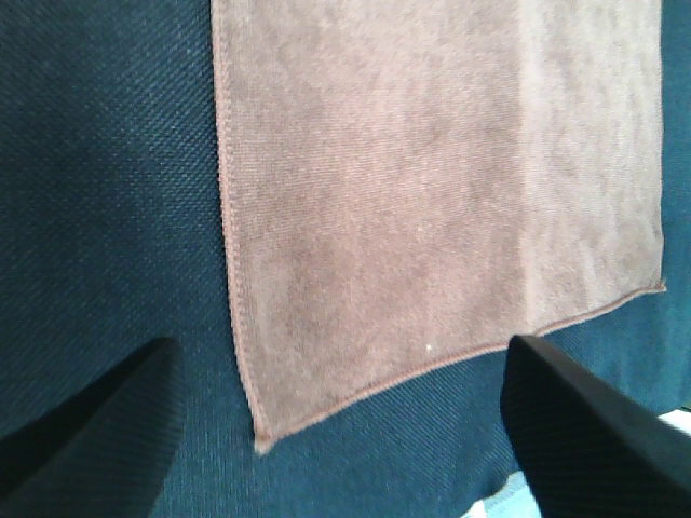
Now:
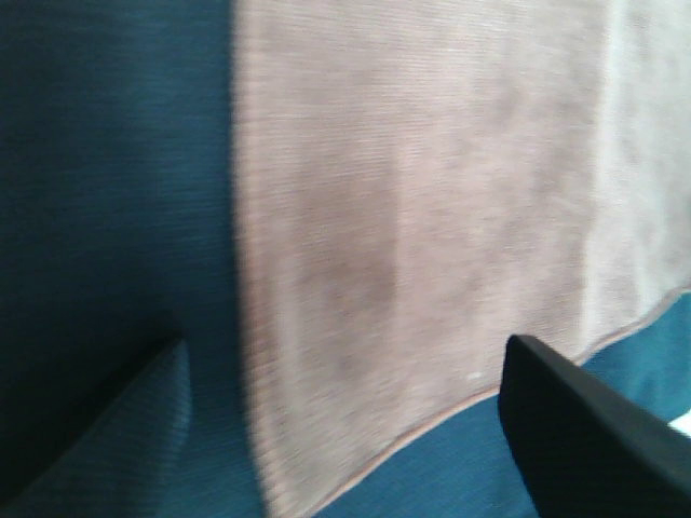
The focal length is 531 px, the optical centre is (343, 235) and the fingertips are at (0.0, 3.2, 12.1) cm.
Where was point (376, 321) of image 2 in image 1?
[335, 296]
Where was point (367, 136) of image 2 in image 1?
[316, 155]
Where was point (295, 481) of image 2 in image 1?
[267, 408]
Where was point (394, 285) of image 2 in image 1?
[349, 268]
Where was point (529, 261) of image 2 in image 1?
[469, 254]
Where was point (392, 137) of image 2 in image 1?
[337, 156]
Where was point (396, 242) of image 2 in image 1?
[348, 235]
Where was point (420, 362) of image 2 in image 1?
[376, 331]
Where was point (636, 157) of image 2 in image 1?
[571, 170]
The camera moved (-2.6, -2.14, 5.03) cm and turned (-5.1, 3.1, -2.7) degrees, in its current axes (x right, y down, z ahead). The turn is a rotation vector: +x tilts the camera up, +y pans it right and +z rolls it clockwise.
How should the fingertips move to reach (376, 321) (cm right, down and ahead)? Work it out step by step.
Same point in image 1: (335, 296)
Lens distortion: small
Corrected for the turn = (335, 296) rotated by (5.1, -3.1, 2.7) degrees = (305, 247)
Disparity in y = 247 - 321 = -74 px
Pixels from centre = 247 - 235 = 12 px
Depth = (focal length · move down - pixels from centre · move ahead) / disparity = (531 · (-2.14) - 12 · 5.03) / (-74) = (-1136.34 - 60.36) / (-74) = -1196.7 / (-74) = 16.2 cm
Right of the camera = (x - centre x) · depth / focal length = (376 - 343) · 16.2 / 531 = 1.0 cm
Down from the camera = (y - centre y) · depth / focal length = (321 - 235) · 16.2 / 531 = 2.6 cm
Offset = (right, down, depth) - fingertips = (1.0, 2.6, 16.2) - (0.0, 3.2, 12.1) = (1.0, -0.6, 4.1) cm
Between the fingers? no
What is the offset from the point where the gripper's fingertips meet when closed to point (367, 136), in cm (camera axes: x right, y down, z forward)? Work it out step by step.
Same point in image 1: (316, 155)
Lens distortion: small
Corrected for the turn = (316, 155) rotated by (5.1, -3.1, 2.7) degrees = (291, 104)
Disparity in x = 291 - 367 = -76 px
Pixels from centre = 291 - 343 = -52 px
Depth = (focal length · move right - pixels from centre · move ahead) / disparity = (531 · (-2.6) - (-52) · 5.03) / (-76) = (-1380.6 - (-261.56)) / (-76) = -1119.04 / (-76) = 14.7 cm
Right of the camera = (x - centre x) · depth / focal length = (367 - 343) · 14.7 / 531 = 0.7 cm
Down from the camera = (y - centre y) · depth / focal length = (136 - 235) · 14.7 / 531 = -2.7 cm
Offset = (right, down, depth) - fingertips = (0.7, -2.7, 14.7) - (0.0, 3.2, 12.1) = (0.7, -5.9, 2.6) cm
Between the fingers? no
